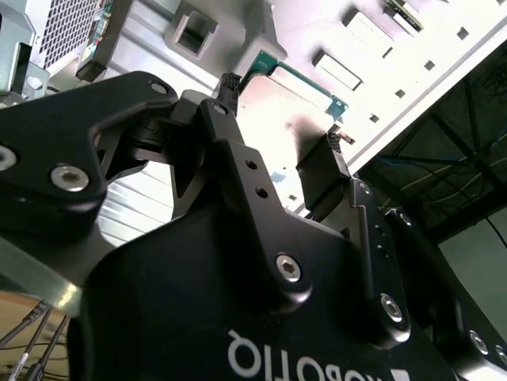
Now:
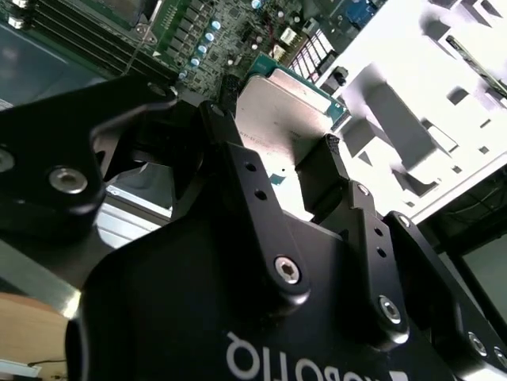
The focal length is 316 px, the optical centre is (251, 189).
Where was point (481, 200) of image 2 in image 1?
[460, 189]
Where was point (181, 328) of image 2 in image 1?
on the gripper
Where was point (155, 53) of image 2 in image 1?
out of view
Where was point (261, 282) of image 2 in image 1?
on the gripper
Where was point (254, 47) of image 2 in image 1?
out of view
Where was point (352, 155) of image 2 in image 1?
hidden
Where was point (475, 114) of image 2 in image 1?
[377, 37]
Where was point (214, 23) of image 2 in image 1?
out of view
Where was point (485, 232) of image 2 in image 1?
[461, 219]
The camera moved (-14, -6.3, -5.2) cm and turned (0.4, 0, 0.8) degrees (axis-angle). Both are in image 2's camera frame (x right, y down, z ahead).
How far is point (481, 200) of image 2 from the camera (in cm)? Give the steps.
Same point in image 1: (460, 189)
Lens distortion: small
Without the rotation = (460, 189) rotated by (-0.4, 0, -0.8) degrees = (460, 188)
Disparity in x = 460 - 481 = -21 px
Pixels from centre = 460 - 251 = 209 px
Depth = (focal length × move right - pixels from centre × move ahead) / disparity = (316 × (-14) - 209 × (-5.2)) / (-21) = (-4424 - (-1086.8)) / (-21) = -3337.2 / (-21) = 158.9 cm
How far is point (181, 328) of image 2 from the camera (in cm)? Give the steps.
Same point in image 1: it moves with the camera, so can't triangulate
Depth ≈ 5.7 cm
